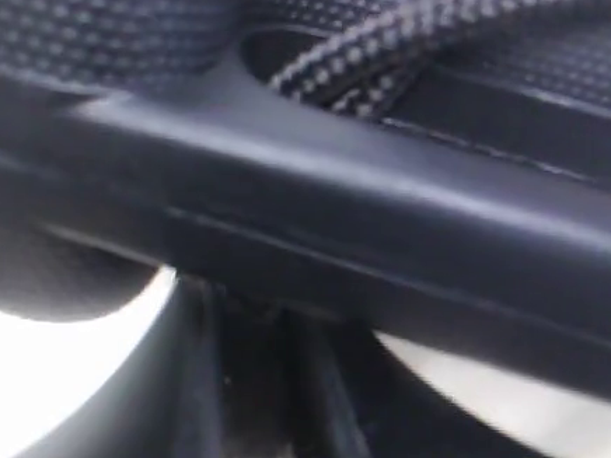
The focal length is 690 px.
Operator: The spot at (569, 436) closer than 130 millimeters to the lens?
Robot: nope
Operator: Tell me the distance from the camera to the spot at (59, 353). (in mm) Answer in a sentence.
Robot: The range from the camera to the spot at (59, 353) is 237 millimeters.
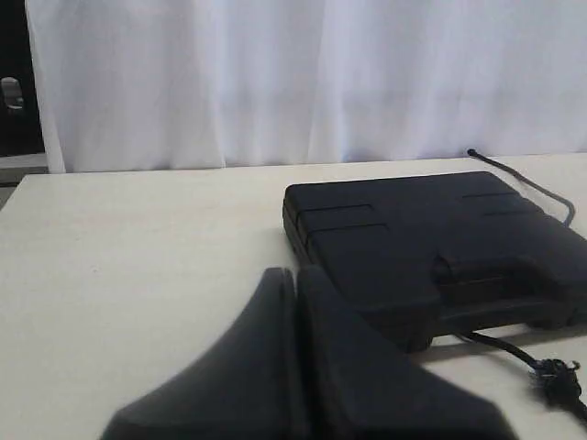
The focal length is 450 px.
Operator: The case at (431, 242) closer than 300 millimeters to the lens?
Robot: nope
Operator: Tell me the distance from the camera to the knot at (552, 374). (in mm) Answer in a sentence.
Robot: The range from the camera to the knot at (552, 374) is 346 millimeters.
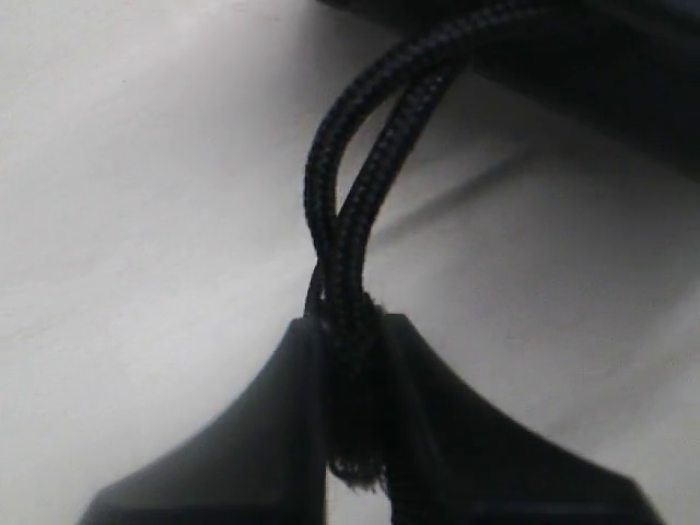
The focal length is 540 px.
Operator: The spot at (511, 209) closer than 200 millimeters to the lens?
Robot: nope
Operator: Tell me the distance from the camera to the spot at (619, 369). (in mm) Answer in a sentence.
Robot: The range from the camera to the spot at (619, 369) is 265 millimeters.
